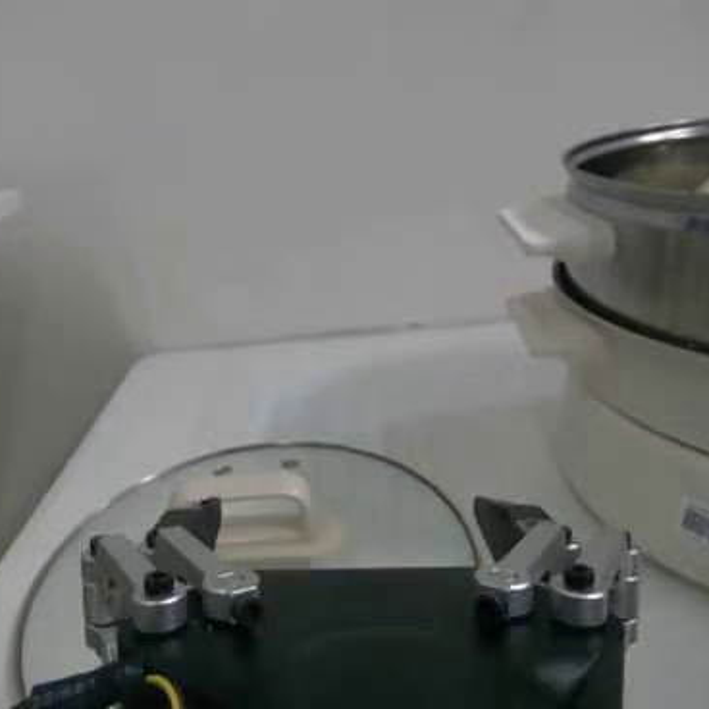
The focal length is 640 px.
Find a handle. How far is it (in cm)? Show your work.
Position in the image: (555, 230)
Edges: (515, 237), (606, 223)
Span in pixels = √((606 - 515)² + (237 - 223)²) = 92 px
True span ≈ 4.6 cm
Distance = focal length · true span / span in pixels = 640 · 4.6 / 92 = 32.0 cm
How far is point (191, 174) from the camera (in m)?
0.653
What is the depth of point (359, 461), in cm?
49.5
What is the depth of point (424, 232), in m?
0.674
